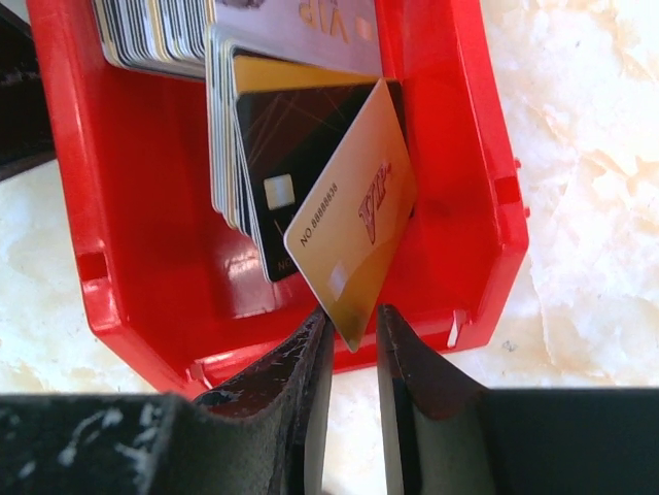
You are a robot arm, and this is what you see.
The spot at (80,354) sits 0.196 meters from the camera.
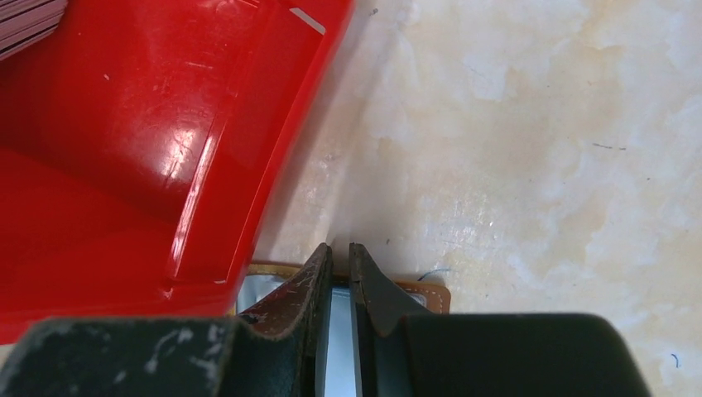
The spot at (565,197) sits 0.141 meters from the camera.
